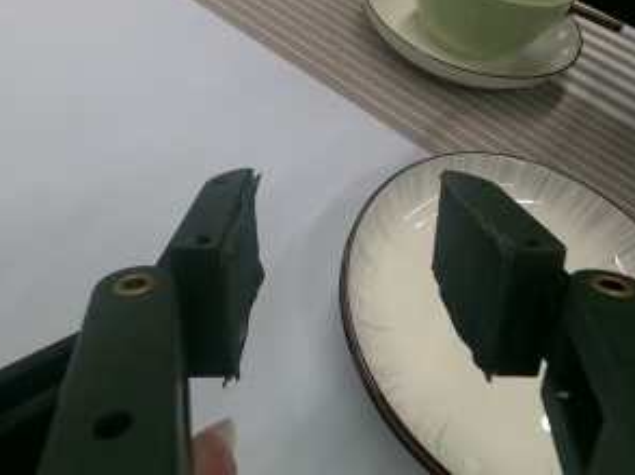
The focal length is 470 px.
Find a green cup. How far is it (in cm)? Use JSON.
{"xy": [480, 24], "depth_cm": 32.3}
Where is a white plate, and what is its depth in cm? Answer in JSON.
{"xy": [467, 422], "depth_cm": 20.0}
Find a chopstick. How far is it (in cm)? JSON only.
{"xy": [592, 16], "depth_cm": 39.1}
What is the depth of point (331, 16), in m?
0.38
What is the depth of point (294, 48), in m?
0.35
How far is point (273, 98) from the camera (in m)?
0.32
